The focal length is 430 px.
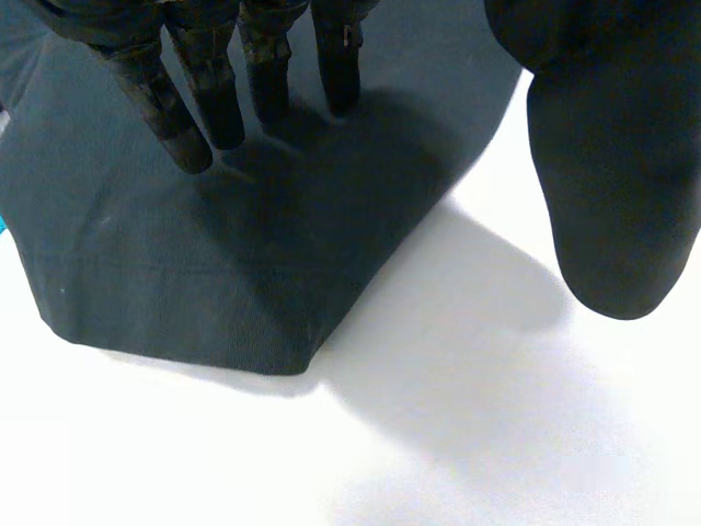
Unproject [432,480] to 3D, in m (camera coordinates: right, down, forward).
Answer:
(0.029, 0.076, 0.152)

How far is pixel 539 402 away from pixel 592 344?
0.097 feet

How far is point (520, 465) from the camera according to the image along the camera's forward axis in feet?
0.487

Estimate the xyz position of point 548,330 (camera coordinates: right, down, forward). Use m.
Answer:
(0.075, 0.024, 0.163)

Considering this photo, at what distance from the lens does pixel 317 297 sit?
17.7cm

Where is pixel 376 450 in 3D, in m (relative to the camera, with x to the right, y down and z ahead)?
(0.009, 0.068, 0.159)

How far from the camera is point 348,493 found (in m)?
0.156

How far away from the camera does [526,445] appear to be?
0.493 feet

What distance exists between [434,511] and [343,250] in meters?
0.102

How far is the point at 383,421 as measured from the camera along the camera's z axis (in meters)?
0.162

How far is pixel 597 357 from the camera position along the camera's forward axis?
0.157 meters

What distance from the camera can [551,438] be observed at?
15.0 cm

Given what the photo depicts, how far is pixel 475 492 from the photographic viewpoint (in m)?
0.148

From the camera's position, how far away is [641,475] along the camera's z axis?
0.462 feet
